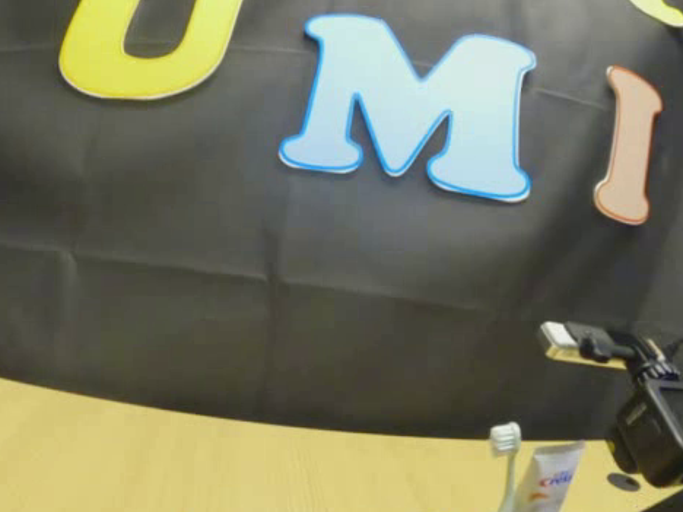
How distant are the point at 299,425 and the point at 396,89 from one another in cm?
66.3

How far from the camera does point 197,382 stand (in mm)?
705

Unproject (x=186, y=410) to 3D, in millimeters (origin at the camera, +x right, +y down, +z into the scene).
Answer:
(-258, 287, 702)

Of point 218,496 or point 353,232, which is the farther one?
point 353,232

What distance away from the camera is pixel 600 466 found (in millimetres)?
572

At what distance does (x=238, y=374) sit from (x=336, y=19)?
713mm

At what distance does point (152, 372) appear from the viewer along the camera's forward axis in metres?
0.695

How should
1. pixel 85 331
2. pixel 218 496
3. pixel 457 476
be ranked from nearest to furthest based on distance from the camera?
pixel 218 496
pixel 457 476
pixel 85 331

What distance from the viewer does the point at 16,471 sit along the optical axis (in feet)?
1.083

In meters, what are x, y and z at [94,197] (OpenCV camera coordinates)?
(-0.397, -0.121, 0.680)

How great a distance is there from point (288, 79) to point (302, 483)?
0.674 m

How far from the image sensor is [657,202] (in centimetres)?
79.5

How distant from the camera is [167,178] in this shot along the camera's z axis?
698mm

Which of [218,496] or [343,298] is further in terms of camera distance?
[343,298]

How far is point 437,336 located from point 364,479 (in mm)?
341

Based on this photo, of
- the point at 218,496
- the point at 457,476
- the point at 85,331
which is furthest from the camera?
the point at 85,331

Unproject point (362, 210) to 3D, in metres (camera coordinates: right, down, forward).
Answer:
(0.034, -0.082, 0.738)

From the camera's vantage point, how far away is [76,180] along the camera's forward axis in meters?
0.675

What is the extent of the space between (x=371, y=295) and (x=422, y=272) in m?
0.095

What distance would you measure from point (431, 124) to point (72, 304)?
0.686 metres

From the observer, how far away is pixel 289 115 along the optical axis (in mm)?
723

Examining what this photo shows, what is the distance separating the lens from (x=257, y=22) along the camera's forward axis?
71.5 centimetres
